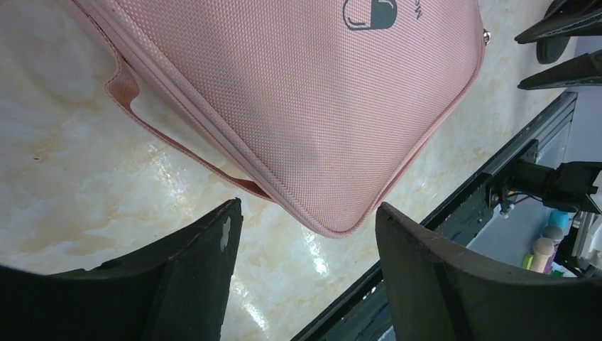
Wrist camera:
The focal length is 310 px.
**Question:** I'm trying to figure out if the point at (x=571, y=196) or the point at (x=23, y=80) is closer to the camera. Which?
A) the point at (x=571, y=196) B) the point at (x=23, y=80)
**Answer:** B

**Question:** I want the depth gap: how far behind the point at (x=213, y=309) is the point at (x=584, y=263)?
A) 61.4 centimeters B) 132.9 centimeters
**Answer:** B

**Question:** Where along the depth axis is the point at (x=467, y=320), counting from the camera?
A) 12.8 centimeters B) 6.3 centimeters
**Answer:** B

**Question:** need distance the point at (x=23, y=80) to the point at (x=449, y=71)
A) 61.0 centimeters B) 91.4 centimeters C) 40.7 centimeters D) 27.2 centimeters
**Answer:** D

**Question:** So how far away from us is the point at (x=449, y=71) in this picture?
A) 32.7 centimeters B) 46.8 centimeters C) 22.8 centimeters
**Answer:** C

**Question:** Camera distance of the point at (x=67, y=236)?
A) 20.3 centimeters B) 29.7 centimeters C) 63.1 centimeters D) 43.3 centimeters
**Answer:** A

